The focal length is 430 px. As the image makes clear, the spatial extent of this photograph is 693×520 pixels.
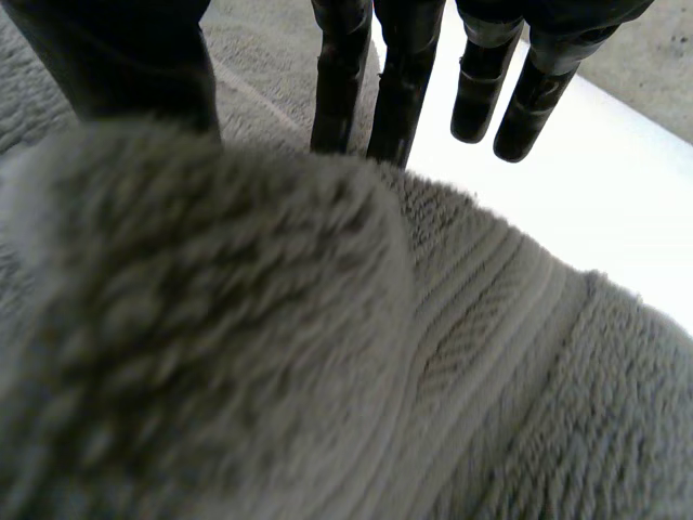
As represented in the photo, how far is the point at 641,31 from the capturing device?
47.5 cm

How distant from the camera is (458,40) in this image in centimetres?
46.9

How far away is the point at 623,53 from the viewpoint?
0.492 meters

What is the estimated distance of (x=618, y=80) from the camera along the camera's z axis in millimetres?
502

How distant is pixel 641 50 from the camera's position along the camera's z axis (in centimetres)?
48.0

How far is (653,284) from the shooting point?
0.304 metres
